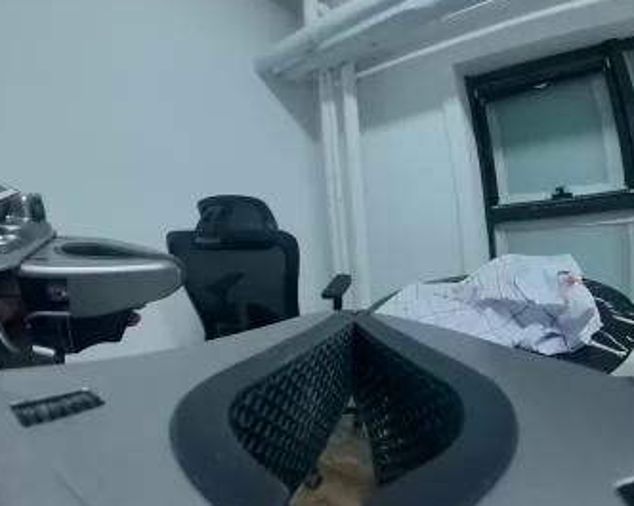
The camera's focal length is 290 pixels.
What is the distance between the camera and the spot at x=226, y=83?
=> From the viewpoint of this photo, the spot at x=226, y=83 is 57.0 inches away.
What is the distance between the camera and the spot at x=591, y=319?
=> From the viewpoint of this photo, the spot at x=591, y=319 is 15.9 inches away.
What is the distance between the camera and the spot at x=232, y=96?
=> From the viewpoint of this photo, the spot at x=232, y=96 is 58.5 inches away.
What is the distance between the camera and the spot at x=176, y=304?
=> From the viewpoint of this photo, the spot at x=176, y=304 is 54.8 inches away.
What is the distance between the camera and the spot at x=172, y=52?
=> From the viewpoint of this photo, the spot at x=172, y=52 is 47.0 inches away.
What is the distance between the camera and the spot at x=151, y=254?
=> From the viewpoint of this photo, the spot at x=151, y=254 is 7.9 inches away.
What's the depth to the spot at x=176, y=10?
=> The spot at x=176, y=10 sits 45.0 inches from the camera.
